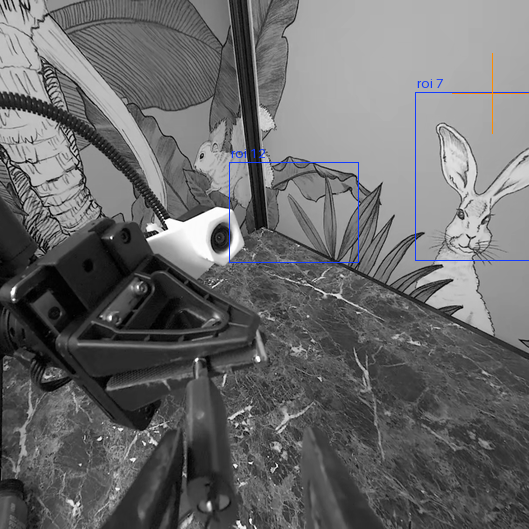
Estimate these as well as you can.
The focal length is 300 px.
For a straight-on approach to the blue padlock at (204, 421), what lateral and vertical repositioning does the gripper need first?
For the TCP to aim directly at the blue padlock at (204, 421), the required in-plane correction is 0.011 meters left and 0.001 meters up.
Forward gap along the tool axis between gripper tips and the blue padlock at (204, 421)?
The axial distance from the jaws to the blue padlock at (204, 421) is 0.007 meters.
